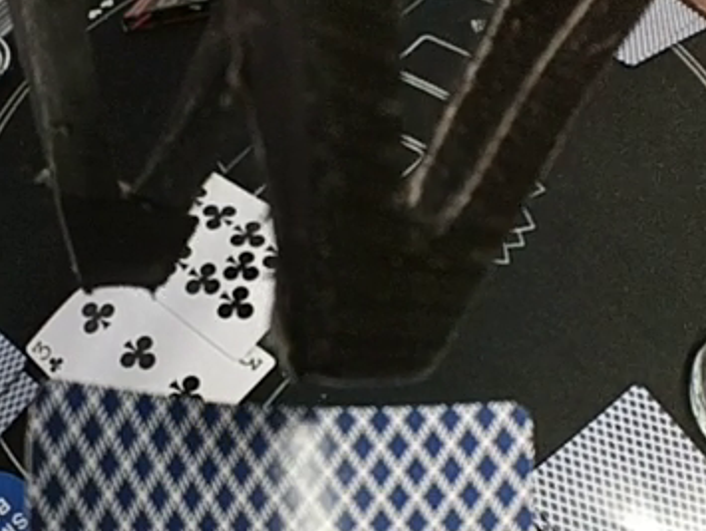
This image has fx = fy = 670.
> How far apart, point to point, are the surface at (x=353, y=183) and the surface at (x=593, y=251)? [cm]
about 23.4 cm
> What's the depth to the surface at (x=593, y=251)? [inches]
about 10.3 in
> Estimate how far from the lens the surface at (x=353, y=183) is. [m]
about 0.050 m
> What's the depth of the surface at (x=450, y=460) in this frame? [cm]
about 7.4 cm
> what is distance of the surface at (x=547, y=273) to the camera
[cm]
about 25.8 cm
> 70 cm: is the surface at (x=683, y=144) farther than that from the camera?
no
